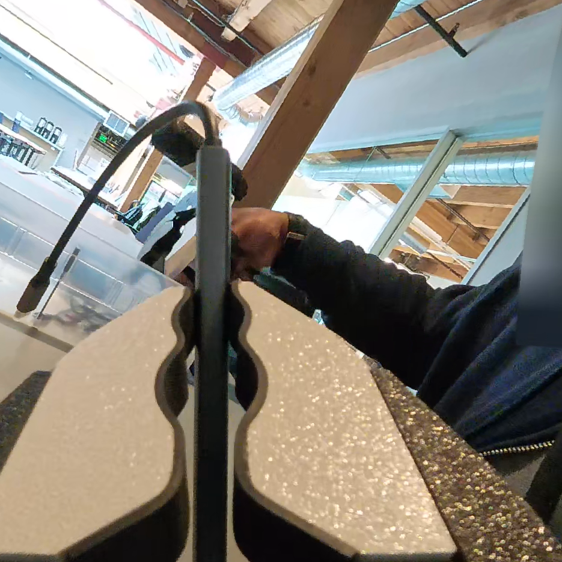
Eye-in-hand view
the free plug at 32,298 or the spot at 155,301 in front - The spot at 155,301
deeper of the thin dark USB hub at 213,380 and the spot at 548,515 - The spot at 548,515
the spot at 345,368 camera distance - 3.8 inches
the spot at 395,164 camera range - 179.8 inches
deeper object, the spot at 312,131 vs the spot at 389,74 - The spot at 389,74
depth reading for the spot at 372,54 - 202.8 inches
